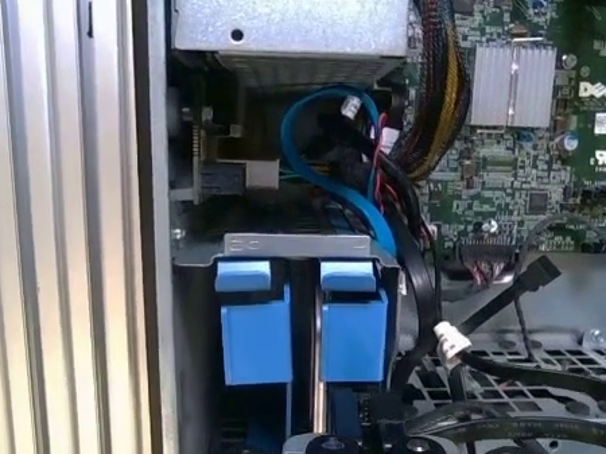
Q1. If you measured straight from point x=164, y=65 to point x=129, y=204 with a ruler, what would you get, in centimeters? Number only.
A1. 18.6

Q2. Compute the depth of point x=35, y=49 in camera coordinates. In centimeters, please. Number only.
A2. 29.7

Q3. Measure how far point x=35, y=49 and point x=205, y=198 are from each other. In centimeters, please. Number only.
A3. 18.5

Q4. I'd like to know which is nearer the camera: point x=505, y=357 or point x=205, y=198.
A4. point x=205, y=198

Q5. Depth order question: does point x=129, y=204 come after point x=307, y=306 going away from the camera? (Y/N)
A5. Y.

Q6. which is nearer, point x=164, y=65 or point x=455, y=69
A6. point x=164, y=65

